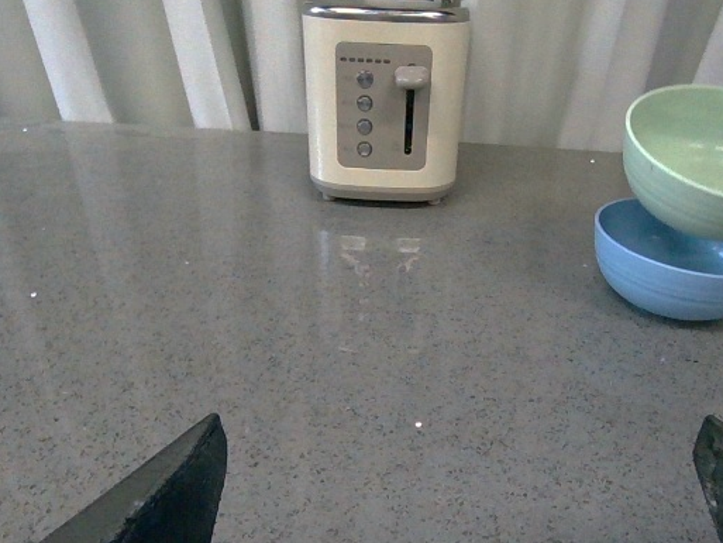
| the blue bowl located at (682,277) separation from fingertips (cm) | 32 |
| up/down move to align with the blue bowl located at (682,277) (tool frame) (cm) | down by 9 |
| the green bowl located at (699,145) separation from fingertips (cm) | 43 |
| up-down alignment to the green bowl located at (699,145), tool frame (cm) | down by 3 |
